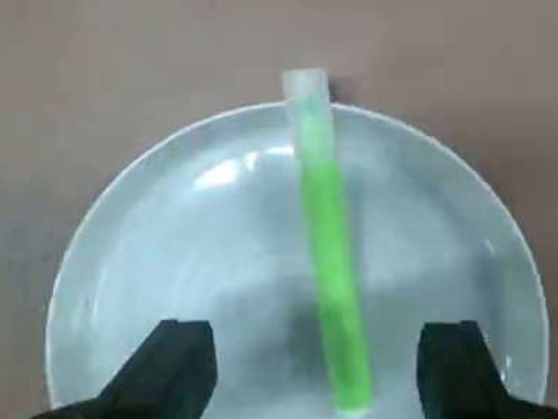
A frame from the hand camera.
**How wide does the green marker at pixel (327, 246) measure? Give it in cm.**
1.7 centimeters

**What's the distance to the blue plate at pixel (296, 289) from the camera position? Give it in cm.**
21.8 centimeters

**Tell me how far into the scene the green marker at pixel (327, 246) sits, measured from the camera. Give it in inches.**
8.2 inches

